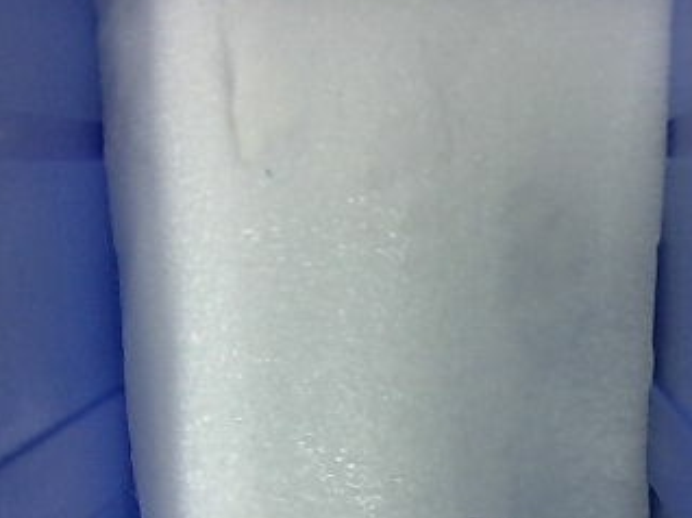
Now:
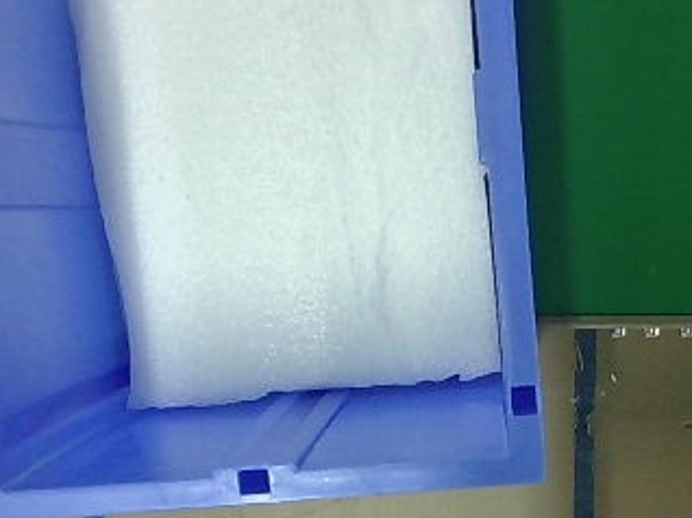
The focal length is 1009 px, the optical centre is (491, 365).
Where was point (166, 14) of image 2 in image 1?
[246, 250]
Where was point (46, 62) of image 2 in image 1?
[81, 320]
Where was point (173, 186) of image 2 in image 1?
[237, 472]
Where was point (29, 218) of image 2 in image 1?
out of view
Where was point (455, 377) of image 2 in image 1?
out of view
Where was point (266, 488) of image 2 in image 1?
out of view
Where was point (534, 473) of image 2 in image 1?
out of view
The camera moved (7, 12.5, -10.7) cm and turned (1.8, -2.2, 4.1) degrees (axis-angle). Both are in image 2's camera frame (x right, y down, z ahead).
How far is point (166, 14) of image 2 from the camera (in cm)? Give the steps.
Same point in image 1: (246, 250)
Lens distortion: small
With the camera's turn undone = (246, 250) rotated by (-1.8, 2.2, -4.1) degrees = (281, 299)
Shift in y = 299 - 14 = 285 px
Pixels from centre = 299 - 365 = -66 px
Depth = (focal length · move down - pixels from centre · move ahead) / shift = (1009 · 12.5 - (-66) · (-10.7)) / 285 = (12612.5 - 706.2) / 285 = 11906.3 / 285 = 41.8 cm
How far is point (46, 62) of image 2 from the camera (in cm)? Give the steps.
Same point in image 1: (81, 320)
Lens distortion: small
With the camera's turn undone = (81, 320) rotated by (-1.8, 2.2, -4.1) degrees = (125, 380)
Shift in y = 380 - 62 = 318 px
Pixels from centre = 380 - 365 = 15 px
Depth = (focal length · move down - pixels from centre · move ahead) / shift = (1009 · 12.5 - 15 · (-10.7)) / 318 = (12612.5 - (-160.5)) / 318 = 12773 / 318 = 40.2 cm
